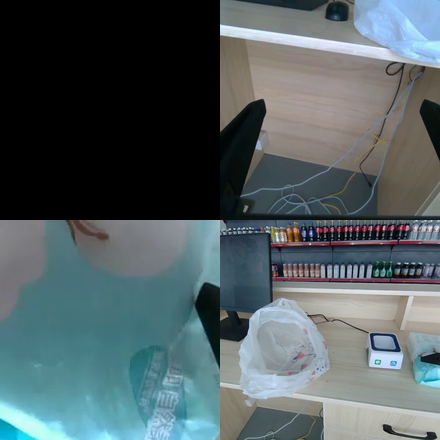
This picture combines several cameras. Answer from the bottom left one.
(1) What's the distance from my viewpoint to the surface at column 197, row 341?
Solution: about 126 mm
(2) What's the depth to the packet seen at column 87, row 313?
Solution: about 118 mm
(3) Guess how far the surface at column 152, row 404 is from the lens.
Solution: about 119 mm
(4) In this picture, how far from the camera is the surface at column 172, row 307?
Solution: about 122 mm
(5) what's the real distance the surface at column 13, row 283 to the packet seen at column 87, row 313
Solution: about 26 mm
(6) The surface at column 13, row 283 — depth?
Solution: about 119 mm
